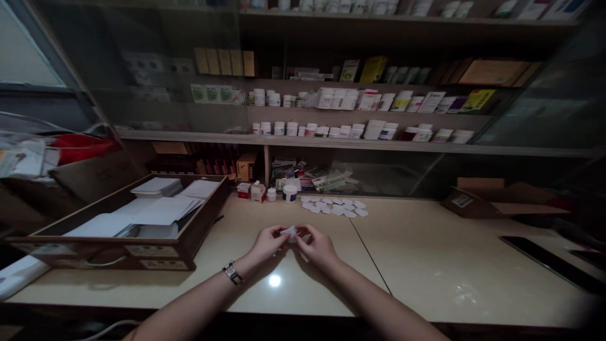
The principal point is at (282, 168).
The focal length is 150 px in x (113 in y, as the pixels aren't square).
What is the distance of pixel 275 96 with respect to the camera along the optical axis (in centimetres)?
49.3

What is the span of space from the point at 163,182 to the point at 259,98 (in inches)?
20.37

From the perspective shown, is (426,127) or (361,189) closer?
(426,127)

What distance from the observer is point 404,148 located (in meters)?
0.500

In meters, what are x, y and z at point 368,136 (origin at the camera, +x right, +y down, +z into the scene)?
(0.297, -0.148, 0.516)

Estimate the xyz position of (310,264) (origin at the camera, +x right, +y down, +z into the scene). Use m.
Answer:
(0.065, 0.290, 0.342)

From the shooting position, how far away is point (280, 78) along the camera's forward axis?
576 mm

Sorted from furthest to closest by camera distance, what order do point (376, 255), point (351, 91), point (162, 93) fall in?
point (162, 93)
point (351, 91)
point (376, 255)

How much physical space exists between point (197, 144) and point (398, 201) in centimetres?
93.0

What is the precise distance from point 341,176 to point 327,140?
0.235 metres

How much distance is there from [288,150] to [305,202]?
1.736 ft

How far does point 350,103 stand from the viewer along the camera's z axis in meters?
0.465

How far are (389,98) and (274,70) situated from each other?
0.430m

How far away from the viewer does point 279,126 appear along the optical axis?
50.0 centimetres

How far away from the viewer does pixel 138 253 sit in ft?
0.977

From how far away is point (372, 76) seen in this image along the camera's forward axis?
510 mm

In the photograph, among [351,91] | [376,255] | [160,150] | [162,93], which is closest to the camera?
[376,255]

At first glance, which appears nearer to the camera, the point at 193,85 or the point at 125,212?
the point at 125,212

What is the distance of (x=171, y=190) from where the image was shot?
21.60 inches

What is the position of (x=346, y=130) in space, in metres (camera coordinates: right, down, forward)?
(0.217, -0.176, 0.506)

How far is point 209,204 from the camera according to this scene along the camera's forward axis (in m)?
0.434

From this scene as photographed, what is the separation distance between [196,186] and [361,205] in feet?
2.048

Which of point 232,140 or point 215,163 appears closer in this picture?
point 232,140
